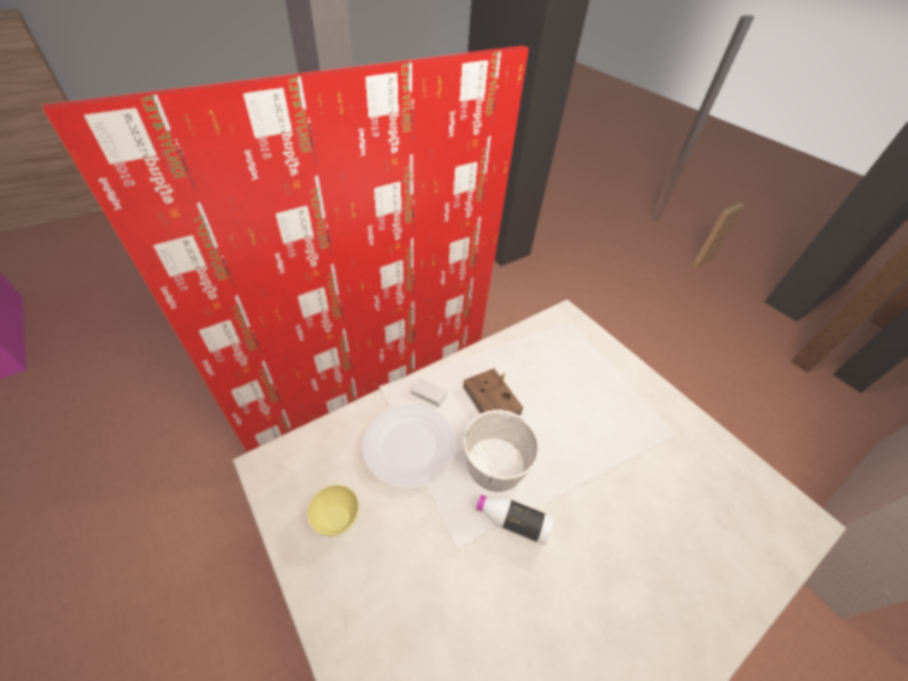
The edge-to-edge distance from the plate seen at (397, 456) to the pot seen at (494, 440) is 0.023 metres.
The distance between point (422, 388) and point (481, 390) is 0.136 metres.
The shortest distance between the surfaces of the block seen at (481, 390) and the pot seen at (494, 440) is 0.017 metres.
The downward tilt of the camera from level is 47°.
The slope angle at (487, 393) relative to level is 2°.
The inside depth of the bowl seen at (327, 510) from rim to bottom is 0.043 metres.
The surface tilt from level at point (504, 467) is 0°.
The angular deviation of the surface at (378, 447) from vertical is 72°.
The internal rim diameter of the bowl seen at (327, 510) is 0.087 metres.
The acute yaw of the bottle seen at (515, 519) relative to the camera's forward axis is 72°.
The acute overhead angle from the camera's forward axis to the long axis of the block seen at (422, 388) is 66°.
